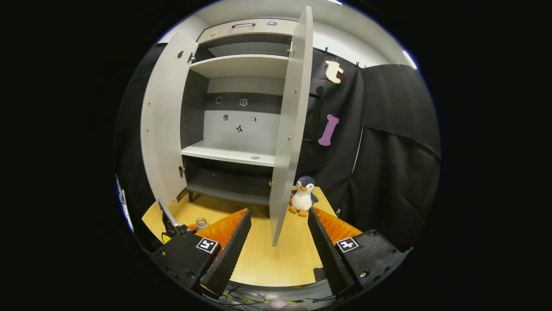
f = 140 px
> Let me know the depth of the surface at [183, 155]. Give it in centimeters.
About 58.7 cm.
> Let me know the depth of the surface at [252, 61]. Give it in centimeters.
About 33.9 cm.
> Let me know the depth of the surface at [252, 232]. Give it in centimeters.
About 56.2 cm.
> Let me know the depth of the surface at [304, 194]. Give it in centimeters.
About 73.5 cm.
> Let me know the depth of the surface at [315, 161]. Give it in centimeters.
About 119.3 cm.
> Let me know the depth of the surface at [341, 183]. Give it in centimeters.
About 128.7 cm.
